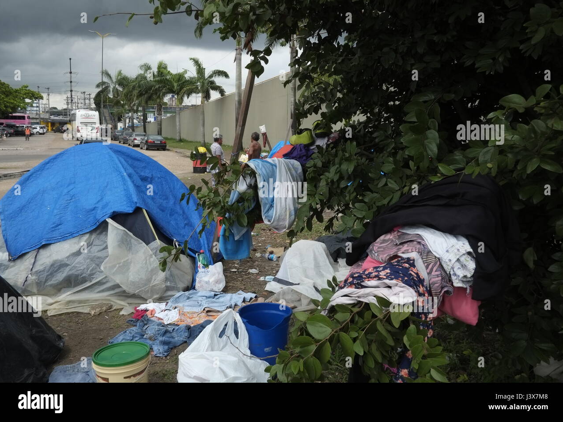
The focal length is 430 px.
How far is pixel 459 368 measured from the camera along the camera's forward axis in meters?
3.68

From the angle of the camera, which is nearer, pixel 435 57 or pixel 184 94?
pixel 435 57

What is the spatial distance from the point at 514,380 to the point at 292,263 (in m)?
2.98

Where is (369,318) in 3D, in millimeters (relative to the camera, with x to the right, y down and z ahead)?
(334, 409, 1653)

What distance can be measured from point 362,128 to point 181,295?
3340 millimetres

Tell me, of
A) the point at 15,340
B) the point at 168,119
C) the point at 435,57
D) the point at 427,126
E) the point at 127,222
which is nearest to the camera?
the point at 427,126

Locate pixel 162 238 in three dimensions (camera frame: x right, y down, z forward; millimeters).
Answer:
(-1590, 364, 5826)

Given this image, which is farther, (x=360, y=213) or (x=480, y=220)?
(x=360, y=213)

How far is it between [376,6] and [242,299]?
3.68 metres

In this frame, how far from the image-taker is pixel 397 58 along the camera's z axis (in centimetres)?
254

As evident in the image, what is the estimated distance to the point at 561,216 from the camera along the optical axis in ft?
6.16

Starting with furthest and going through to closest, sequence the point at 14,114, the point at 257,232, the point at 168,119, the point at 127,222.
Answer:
the point at 14,114 > the point at 168,119 > the point at 257,232 > the point at 127,222

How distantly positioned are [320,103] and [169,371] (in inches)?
105

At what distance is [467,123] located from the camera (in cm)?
246

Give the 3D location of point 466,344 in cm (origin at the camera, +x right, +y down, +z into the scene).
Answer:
(170, 122, 398)

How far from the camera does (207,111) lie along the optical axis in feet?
115

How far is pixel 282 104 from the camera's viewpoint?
72.3 ft

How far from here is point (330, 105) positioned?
3137 mm

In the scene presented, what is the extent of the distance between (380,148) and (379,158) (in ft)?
1.31

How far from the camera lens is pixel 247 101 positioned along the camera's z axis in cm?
517

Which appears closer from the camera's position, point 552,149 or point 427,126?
point 552,149

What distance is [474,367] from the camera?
354 centimetres
